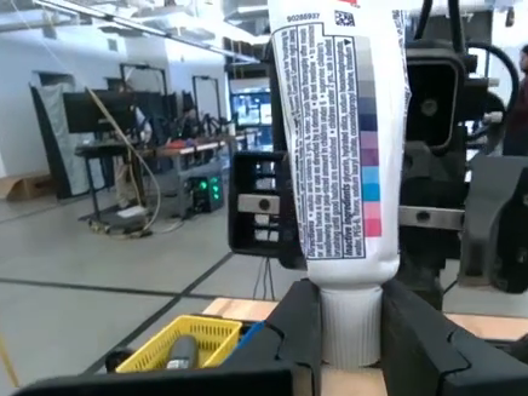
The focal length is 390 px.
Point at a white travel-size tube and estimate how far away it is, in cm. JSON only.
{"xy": [338, 40], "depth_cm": 8.6}
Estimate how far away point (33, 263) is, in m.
3.33
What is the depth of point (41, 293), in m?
2.79
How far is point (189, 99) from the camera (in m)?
5.08
